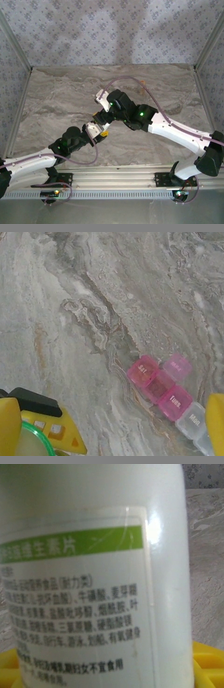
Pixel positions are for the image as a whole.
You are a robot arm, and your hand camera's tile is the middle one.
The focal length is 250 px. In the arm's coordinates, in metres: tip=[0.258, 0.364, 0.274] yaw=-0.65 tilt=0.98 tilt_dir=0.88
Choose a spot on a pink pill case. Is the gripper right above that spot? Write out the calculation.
Pink pill case: pixel (169, 395)
Where the gripper would land: (101, 447)
Gap right in the image ≈ 0.086 m
Gap up in the image ≈ 0.055 m
Image right, in the arm's axes = (cos(yaw), sin(yaw)) = (cos(-0.65), sin(-0.65)) = (0.796, -0.605)
Image up, in the arm's axes = (-sin(yaw), cos(yaw)) = (0.605, 0.796)
Move = gap right × image right + gap up × image up = 0.086 × (0.796, -0.605) + 0.055 × (0.605, 0.796) = (0.102, -0.008) m
New position = tip + move = (0.258, 0.364) + (0.102, -0.008) = (0.360, 0.356) m
Distance to move = √(0.102² + (-0.008)²) = 0.102 m
Lined up (within 0.02 m)? 0.102 ≥ 0.02, so no
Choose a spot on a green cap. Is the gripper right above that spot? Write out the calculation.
Green cap: pixel (36, 442)
Where the gripper would land: (101, 447)
Gap right in the image ≈ -0.038 m
Gap up in the image ≈ -0.008 m
Image right, in the arm's axes = (cos(yaw), sin(yaw)) = (cos(-0.65), sin(-0.65)) = (0.796, -0.605)
Image up, in the arm's axes = (-sin(yaw), cos(yaw)) = (0.605, 0.796)
Move = gap right × image right + gap up × image up = -0.038 × (0.796, -0.605) + (-0.008) × (0.605, 0.796) = (-0.035, 0.017) m
New position = tip + move = (0.258, 0.364) + (-0.035, 0.017) = (0.223, 0.381) m
Distance to move = √((-0.035)² + 0.017²) = 0.039 m
Lined up (within 0.02 m)? 0.039 ≥ 0.02, so no
